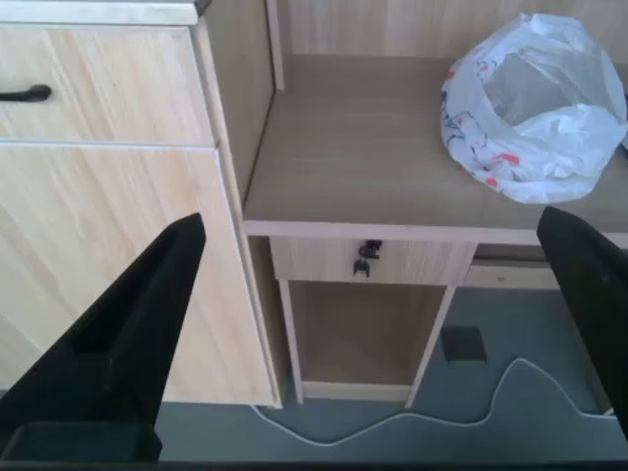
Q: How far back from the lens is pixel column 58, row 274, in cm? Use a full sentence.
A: The camera sees pixel column 58, row 274 at a depth of 61.5 centimeters.
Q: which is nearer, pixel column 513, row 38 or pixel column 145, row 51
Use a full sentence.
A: Between pixel column 513, row 38 and pixel column 145, row 51, the one more in the foreground is pixel column 145, row 51.
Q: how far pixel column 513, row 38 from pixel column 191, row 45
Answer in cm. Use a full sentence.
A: The 3D distance between pixel column 513, row 38 and pixel column 191, row 45 comes to 47.1 centimeters.
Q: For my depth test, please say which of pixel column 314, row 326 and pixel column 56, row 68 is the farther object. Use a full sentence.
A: Of the pair pixel column 314, row 326 and pixel column 56, row 68, the one farther out is pixel column 314, row 326.
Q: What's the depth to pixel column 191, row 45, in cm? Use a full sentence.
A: The depth of pixel column 191, row 45 is 36.7 centimeters.
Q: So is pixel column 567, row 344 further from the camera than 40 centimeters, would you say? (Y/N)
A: Y
